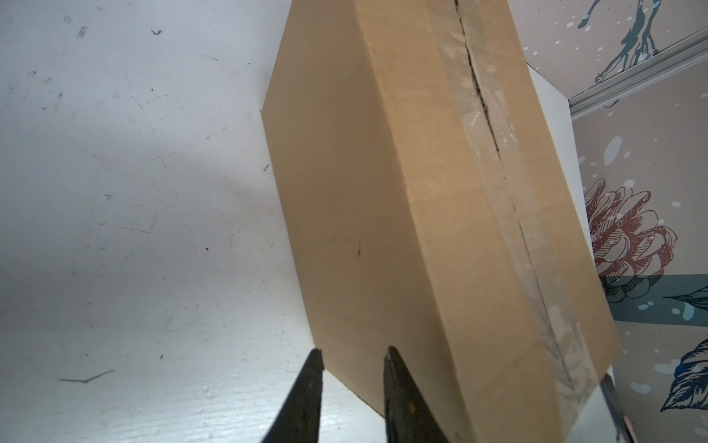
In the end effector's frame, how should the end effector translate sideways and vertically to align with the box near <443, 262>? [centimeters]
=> Go 3.5 centimeters right and 3.1 centimeters up.
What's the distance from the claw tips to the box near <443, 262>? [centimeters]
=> It's 4.9 centimeters.
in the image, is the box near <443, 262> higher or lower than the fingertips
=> In the image, the box near <443, 262> appears higher than the fingertips.
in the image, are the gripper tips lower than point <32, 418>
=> No.
